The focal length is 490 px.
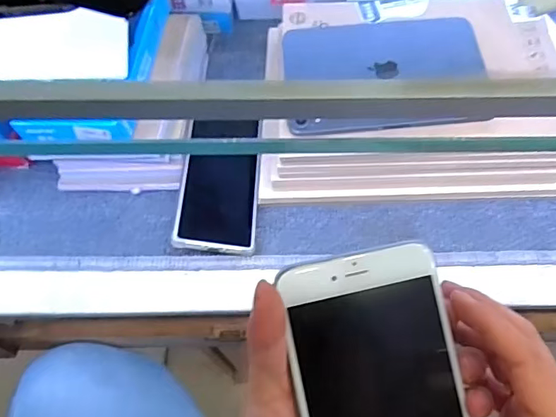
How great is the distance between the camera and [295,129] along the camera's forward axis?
445 millimetres

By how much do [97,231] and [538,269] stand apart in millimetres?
436

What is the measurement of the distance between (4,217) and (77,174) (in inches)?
3.16

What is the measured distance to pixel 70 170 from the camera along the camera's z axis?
54.1 centimetres

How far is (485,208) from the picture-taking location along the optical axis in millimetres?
471

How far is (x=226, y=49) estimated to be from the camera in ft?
2.05

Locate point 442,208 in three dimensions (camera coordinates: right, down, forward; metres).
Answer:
(0.168, 0.000, 0.481)

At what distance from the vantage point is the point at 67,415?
0.48m

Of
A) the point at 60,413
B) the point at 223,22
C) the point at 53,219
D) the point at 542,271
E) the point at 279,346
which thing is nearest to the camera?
the point at 279,346

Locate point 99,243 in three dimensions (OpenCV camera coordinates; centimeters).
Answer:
(-17.3, 3.4, 51.3)

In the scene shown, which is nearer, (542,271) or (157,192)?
(542,271)

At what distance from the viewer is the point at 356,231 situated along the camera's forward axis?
0.48 m

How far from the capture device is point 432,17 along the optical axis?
1.643 feet

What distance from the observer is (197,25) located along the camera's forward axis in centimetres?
57.6

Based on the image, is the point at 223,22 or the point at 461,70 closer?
the point at 461,70

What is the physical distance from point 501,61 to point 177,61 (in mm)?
334

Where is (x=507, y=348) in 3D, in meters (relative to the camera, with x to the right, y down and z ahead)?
(0.101, 0.061, 0.201)

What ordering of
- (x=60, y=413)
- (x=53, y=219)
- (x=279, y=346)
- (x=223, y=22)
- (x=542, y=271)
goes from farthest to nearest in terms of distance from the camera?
(x=223, y=22) > (x=53, y=219) > (x=60, y=413) > (x=542, y=271) > (x=279, y=346)

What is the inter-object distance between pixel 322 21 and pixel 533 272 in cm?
33.5

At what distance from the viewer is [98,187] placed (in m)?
0.55

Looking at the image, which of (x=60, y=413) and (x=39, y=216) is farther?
(x=39, y=216)

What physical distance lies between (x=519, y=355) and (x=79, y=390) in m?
0.43

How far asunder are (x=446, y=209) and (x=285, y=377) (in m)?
0.32
